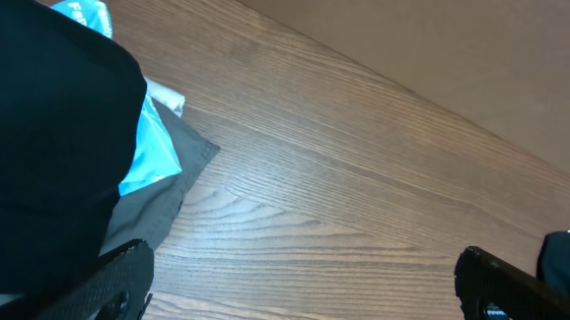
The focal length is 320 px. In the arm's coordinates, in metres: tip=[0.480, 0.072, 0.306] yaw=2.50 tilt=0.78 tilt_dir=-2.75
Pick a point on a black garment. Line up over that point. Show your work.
Black garment: pixel (67, 83)
Spot straight below the gripper: (184, 218)
Offset right in the image ≈ -0.101 m
Offset up in the image ≈ 0.100 m
Image right, in the arm's axes = (cos(yaw), sin(yaw)) = (cos(2.50), sin(2.50)) = (-0.801, 0.598)
Image up, in the arm's axes = (-sin(yaw), cos(yaw)) = (-0.598, -0.801)
Move = offset right × image right + offset up × image up = -0.101 × (-0.801, 0.598) + 0.100 × (-0.598, -0.801) = (0.021, -0.140) m
Goal = tip + move = (0.480, 0.072) + (0.021, -0.140) = (0.501, -0.068) m
Length of the move = √(0.021² + (-0.140)²) = 0.142 m
Already lined up (within 0.02 m)? 0.142 ≥ 0.02, so no
